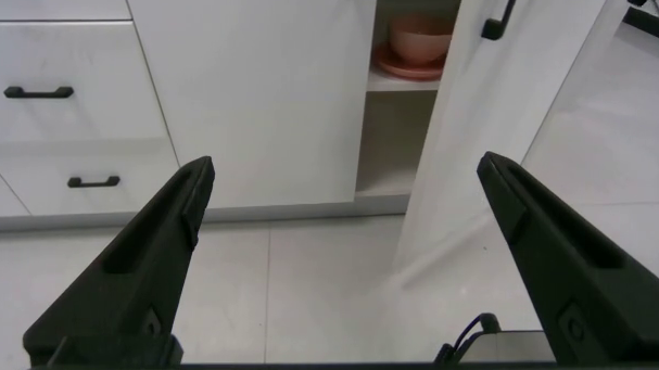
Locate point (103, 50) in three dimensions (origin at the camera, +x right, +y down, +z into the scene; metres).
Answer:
(-0.374, -0.223, 0.584)

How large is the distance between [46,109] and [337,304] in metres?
0.686

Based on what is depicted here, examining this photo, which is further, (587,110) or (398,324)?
(587,110)

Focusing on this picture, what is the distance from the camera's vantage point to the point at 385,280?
2.740 feet

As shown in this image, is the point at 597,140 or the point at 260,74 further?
the point at 597,140

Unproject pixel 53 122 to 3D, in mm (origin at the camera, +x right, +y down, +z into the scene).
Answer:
(-517, -118, 658)

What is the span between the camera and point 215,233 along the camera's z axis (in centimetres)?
90.3

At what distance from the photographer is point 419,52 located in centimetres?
71.9

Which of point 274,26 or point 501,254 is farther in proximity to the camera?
point 501,254

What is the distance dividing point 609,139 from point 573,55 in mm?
868

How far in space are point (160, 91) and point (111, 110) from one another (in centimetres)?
10.2

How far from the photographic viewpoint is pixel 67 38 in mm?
567

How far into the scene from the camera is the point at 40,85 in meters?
0.612

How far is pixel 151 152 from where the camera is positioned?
72.3cm

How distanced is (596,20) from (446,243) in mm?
548

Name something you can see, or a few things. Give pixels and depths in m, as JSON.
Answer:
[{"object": "pink plate", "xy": [409, 66], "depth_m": 0.732}, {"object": "pink bowl", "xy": [420, 37], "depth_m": 0.692}]

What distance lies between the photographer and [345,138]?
75.3cm

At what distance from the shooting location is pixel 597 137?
4.298 feet
